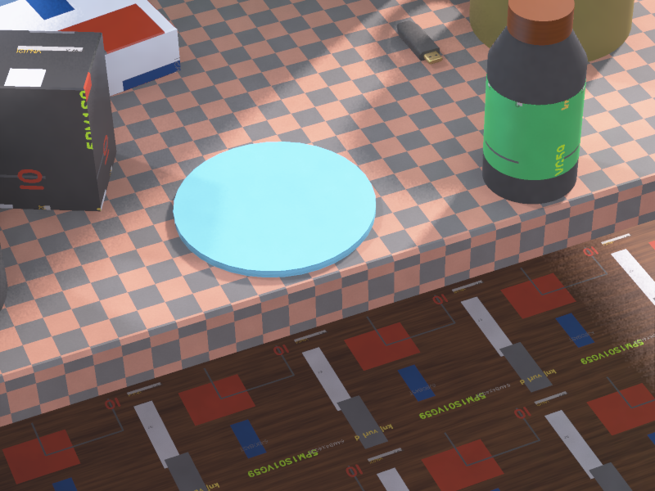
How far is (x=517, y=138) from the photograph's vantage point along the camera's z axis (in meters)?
0.839

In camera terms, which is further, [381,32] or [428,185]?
[381,32]

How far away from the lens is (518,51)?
0.817 m

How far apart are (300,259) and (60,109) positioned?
130 millimetres

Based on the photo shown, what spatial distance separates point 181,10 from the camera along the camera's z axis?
99.6 cm

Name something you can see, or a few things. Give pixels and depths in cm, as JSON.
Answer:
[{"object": "plug", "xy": [419, 42], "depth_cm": 95.7}, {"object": "coaster", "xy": [274, 209], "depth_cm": 85.7}]

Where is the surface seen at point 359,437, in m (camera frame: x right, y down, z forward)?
(0.029, 0.170, 1.588)

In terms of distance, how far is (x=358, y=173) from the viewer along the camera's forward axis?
87.6 centimetres

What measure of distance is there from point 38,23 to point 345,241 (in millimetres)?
221

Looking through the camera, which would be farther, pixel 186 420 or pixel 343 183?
pixel 186 420

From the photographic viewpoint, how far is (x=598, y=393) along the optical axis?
162.3 centimetres

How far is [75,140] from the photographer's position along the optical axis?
836mm

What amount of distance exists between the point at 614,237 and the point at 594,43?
859mm

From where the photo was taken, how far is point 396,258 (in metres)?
0.837

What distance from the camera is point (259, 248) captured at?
83.6 centimetres

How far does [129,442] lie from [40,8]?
0.707m

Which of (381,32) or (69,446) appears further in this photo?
(69,446)

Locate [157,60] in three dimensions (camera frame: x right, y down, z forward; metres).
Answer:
(-0.089, -0.097, 0.938)
